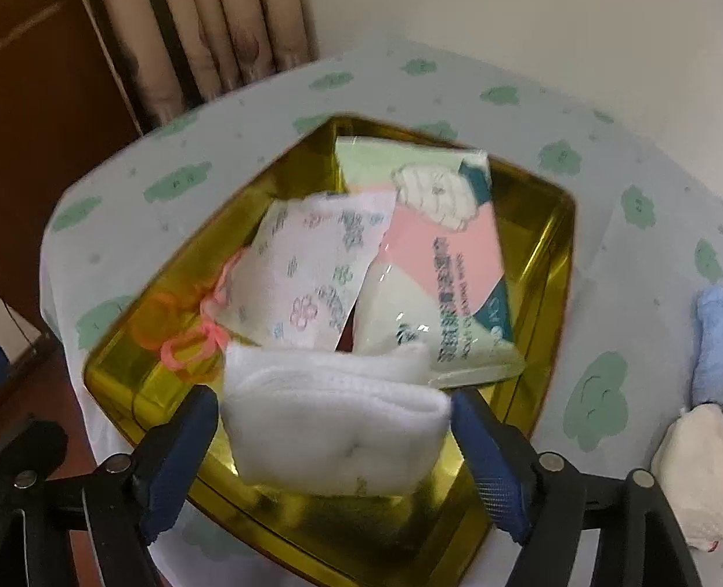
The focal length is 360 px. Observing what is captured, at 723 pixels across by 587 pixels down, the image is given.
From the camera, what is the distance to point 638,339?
0.603 ft

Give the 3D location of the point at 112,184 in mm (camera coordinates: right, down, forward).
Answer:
(-251, -113, 289)

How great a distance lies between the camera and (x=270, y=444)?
0.377 ft

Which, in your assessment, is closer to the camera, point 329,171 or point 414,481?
point 414,481

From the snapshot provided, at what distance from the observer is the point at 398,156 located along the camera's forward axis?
0.19m

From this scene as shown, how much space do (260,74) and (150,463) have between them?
31.10 inches

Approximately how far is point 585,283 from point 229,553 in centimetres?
26.0

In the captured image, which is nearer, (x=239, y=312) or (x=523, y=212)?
(x=239, y=312)

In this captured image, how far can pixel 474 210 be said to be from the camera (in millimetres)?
177

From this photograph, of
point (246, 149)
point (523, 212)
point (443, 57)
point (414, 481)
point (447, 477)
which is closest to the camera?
point (414, 481)

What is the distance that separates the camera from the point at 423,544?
13.0 cm

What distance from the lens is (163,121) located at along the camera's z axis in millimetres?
573

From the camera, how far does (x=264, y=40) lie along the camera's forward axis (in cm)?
59.4

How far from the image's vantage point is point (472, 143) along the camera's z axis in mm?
305

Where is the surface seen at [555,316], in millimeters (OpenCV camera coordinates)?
(90, 11, 148)

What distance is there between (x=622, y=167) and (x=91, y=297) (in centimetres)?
50.0

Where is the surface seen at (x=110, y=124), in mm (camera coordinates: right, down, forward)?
(-556, -385, 592)

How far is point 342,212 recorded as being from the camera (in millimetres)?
166

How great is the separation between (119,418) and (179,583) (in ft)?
0.28

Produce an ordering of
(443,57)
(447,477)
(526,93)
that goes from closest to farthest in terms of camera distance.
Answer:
(447,477), (526,93), (443,57)

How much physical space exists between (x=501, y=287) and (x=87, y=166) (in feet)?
2.89

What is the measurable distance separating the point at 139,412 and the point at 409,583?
15.3 centimetres
